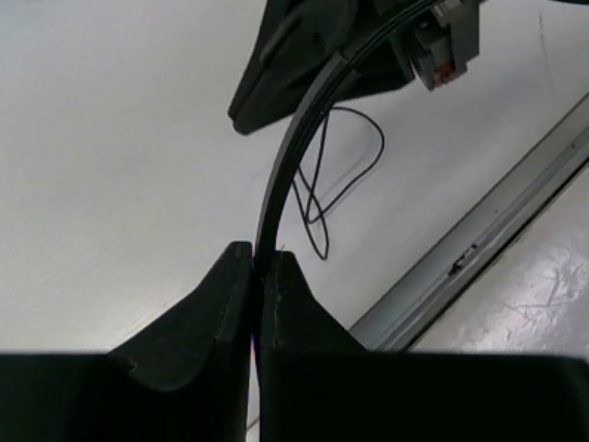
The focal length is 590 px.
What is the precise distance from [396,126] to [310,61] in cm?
29.0

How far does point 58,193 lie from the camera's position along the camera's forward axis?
454mm

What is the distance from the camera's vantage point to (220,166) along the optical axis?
47.3cm

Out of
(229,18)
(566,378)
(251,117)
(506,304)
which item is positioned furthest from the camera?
(229,18)

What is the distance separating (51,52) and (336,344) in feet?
1.550

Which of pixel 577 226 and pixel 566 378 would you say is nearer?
pixel 566 378

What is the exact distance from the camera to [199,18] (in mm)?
498

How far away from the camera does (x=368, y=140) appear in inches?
19.37

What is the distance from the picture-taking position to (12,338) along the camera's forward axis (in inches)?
16.86

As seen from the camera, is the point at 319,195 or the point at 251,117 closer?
the point at 251,117

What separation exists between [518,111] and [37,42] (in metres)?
0.419

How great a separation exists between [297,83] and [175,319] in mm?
160

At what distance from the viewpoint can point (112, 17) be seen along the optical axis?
19.27 inches

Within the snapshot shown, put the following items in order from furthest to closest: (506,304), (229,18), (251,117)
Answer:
(229,18)
(506,304)
(251,117)

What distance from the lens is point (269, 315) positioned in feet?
0.326

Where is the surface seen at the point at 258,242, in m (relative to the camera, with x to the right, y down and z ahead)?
(-0.008, 0.005, 0.133)

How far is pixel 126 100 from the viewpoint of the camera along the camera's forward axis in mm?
476

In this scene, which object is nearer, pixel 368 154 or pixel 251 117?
pixel 251 117

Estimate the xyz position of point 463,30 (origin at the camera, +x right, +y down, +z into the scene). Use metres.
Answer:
(0.058, -0.066, 0.198)

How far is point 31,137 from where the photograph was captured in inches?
18.13

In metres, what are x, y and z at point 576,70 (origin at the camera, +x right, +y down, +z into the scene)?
(0.258, -0.138, 0.529)

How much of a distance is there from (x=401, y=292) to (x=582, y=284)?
14.9cm

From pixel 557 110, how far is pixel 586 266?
0.462 feet
